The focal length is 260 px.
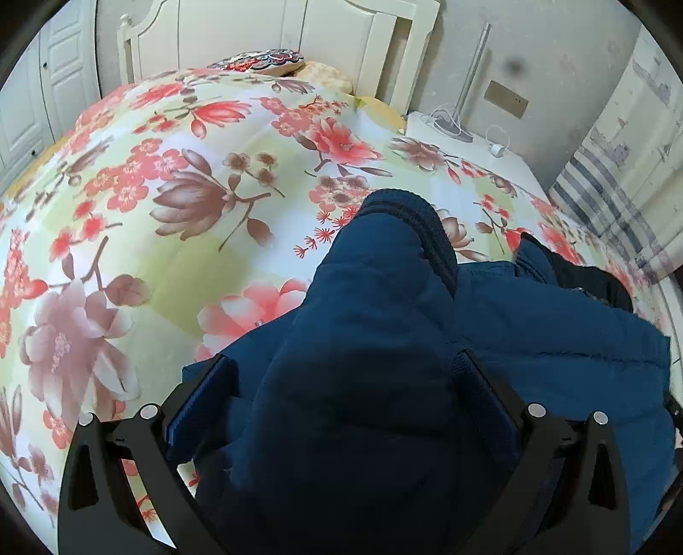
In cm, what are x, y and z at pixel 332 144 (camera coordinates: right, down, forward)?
(-1.1, -14.1, 24.4)

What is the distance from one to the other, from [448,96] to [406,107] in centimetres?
17.6

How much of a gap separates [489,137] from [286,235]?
106.0 cm

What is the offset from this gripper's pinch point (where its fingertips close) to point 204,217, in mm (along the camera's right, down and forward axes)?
(-83, -74, 10)

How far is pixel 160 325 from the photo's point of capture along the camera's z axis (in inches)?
4.24

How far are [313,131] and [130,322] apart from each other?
231mm

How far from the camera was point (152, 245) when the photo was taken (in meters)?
0.116

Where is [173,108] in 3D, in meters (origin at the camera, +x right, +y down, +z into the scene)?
(-0.159, -0.162, 0.167)

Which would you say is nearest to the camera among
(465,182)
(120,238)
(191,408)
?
(191,408)

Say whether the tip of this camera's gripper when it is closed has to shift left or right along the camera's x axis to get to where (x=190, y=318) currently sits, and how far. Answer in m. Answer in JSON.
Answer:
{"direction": "left", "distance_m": 0.079}

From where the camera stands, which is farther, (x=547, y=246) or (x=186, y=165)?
(x=547, y=246)

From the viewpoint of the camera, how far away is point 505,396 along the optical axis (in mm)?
69

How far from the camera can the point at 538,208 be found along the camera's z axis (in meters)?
0.280

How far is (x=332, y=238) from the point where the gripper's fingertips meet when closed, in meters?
0.085

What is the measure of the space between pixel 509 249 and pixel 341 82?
31.75 inches

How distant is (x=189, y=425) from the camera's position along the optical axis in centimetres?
6.5

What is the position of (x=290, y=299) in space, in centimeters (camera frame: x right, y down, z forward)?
(-3.1, 1.0, 15.3)

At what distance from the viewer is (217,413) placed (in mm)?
86

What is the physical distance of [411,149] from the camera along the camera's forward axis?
0.289 metres

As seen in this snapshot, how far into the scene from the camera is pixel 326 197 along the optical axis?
0.680 feet

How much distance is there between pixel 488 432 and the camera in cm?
6.9

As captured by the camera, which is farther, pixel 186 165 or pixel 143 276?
pixel 186 165

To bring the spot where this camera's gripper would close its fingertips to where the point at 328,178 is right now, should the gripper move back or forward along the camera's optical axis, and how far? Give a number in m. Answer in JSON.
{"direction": "forward", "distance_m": 0.089}

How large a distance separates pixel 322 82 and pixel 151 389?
84.2cm

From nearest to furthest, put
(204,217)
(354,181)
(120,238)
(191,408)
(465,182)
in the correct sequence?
(191,408) → (120,238) → (204,217) → (354,181) → (465,182)

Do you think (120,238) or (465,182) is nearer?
(120,238)

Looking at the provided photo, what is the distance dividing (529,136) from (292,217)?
1124 millimetres
